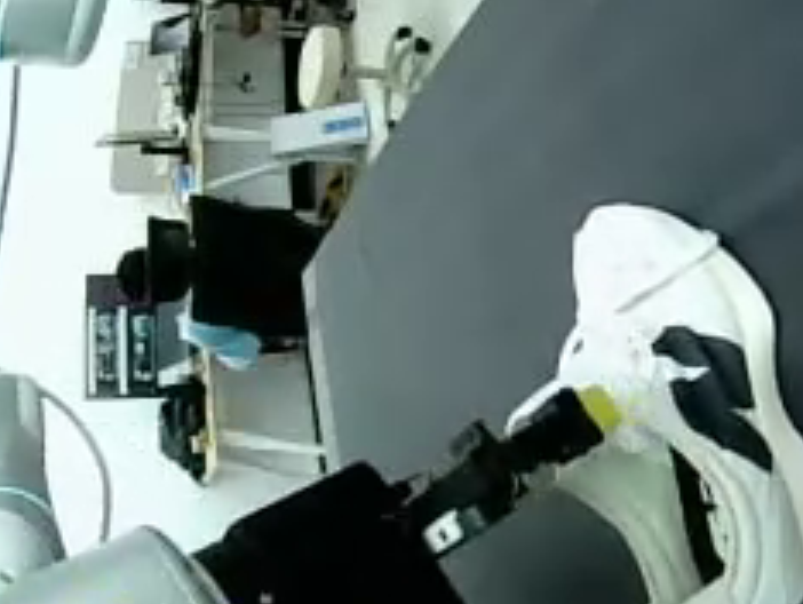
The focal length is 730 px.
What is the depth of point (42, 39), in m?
0.459
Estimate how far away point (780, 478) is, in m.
0.363
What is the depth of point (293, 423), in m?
3.380
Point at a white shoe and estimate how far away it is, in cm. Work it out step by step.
Location: (674, 341)
Edge pixels: (568, 489), (774, 366)
Span in pixels = √((774 - 568)² + (489 - 366)²) = 240 px
True span ≈ 13.7 cm
Distance = focal length · true span / span in pixels = 730 · 13.7 / 240 = 41.7 cm
